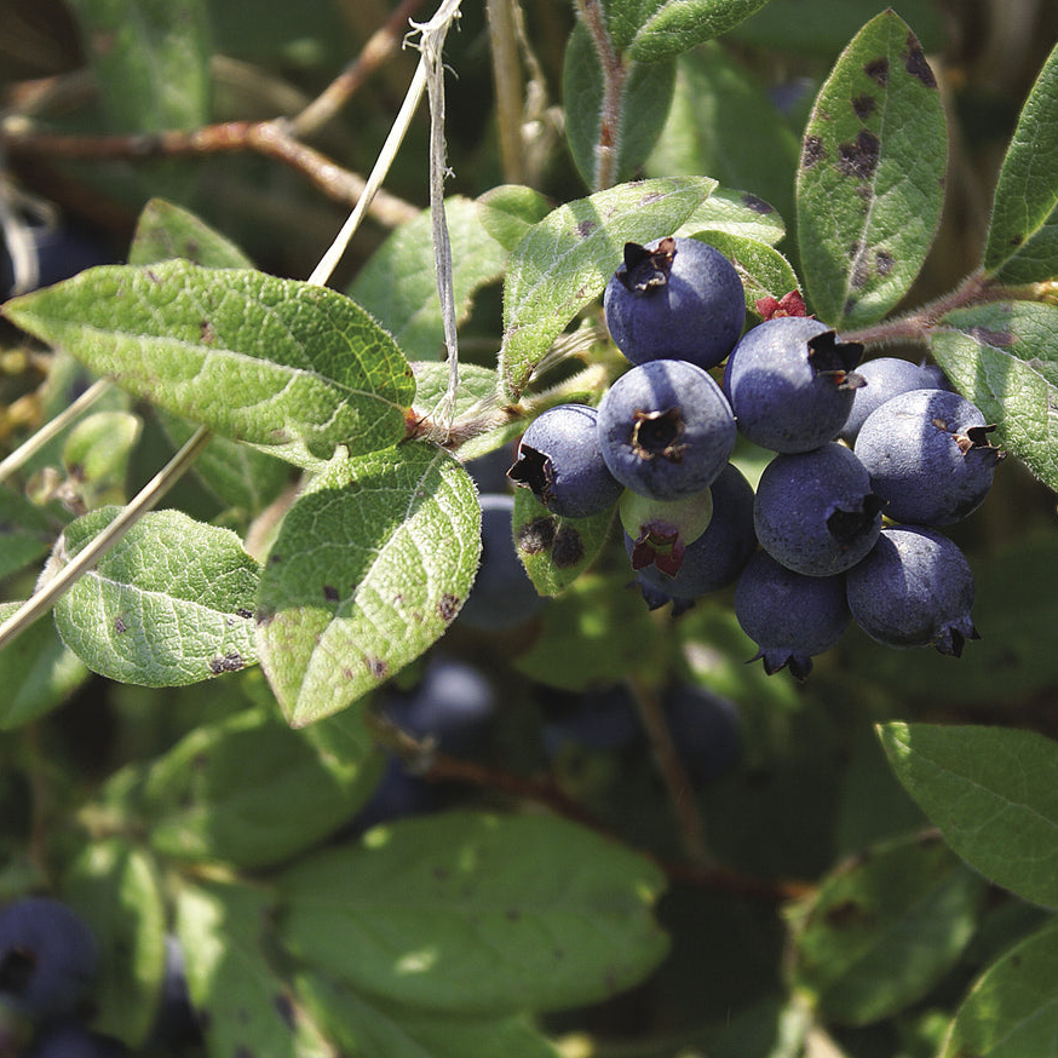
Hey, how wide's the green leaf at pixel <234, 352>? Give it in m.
That'd be about 0.011 m.
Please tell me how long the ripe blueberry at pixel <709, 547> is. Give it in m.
Somewhere around 0.010 m.
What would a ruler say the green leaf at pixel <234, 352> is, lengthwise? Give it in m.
Around 0.027 m, longest side.
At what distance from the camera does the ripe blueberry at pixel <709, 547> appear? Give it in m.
Somewhere near 0.132 m.
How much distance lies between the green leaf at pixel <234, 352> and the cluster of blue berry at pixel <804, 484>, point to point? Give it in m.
Looks like 0.038 m.
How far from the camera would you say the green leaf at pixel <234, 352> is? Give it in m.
It's about 0.124 m away.
